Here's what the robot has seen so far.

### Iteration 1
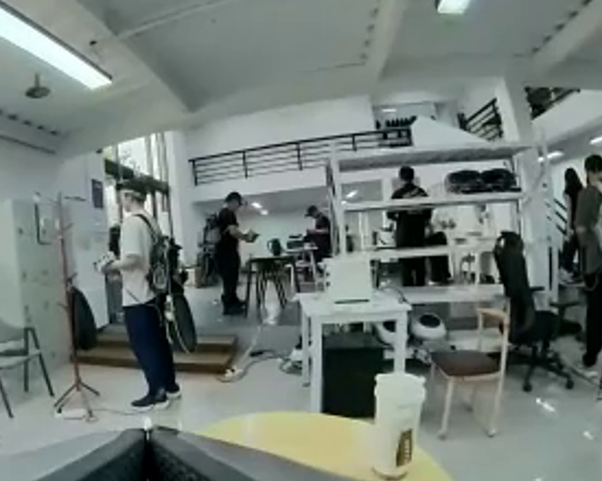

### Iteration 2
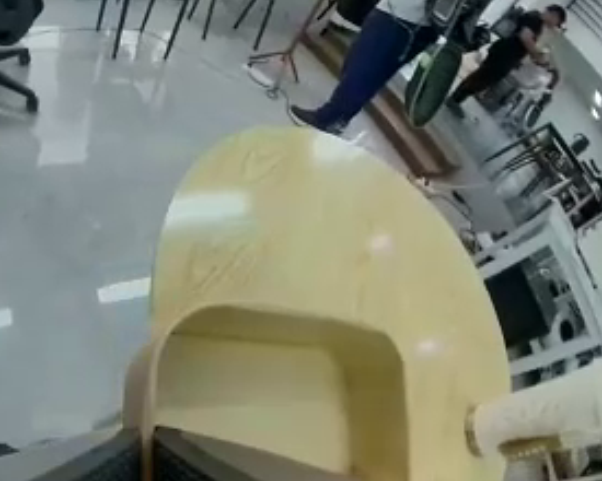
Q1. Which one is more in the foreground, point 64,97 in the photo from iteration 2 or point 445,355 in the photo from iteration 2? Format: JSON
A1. {"value": "point 445,355 in the photo from iteration 2"}

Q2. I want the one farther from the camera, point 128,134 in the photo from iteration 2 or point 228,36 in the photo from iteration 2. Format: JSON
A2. {"value": "point 228,36 in the photo from iteration 2"}

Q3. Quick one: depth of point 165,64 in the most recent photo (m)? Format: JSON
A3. {"value_m": 1.73}

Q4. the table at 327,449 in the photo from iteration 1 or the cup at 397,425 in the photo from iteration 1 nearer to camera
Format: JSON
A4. {"value": "cup"}

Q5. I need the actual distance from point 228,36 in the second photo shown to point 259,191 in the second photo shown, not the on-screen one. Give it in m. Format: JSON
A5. {"value_m": 2.64}

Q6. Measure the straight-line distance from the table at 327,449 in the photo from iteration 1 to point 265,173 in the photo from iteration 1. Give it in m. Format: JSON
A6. {"value_m": 5.61}

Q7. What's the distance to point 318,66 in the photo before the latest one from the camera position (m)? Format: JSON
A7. {"value_m": 3.43}

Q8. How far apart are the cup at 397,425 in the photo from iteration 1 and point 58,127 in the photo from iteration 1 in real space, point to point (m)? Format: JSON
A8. {"value_m": 4.45}

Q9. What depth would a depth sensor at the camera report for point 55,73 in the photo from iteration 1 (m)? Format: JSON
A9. {"value_m": 2.22}

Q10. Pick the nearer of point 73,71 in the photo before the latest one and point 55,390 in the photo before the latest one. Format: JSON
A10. {"value": "point 73,71 in the photo before the latest one"}

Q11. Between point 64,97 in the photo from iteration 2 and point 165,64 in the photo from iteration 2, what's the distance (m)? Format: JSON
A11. {"value_m": 0.74}

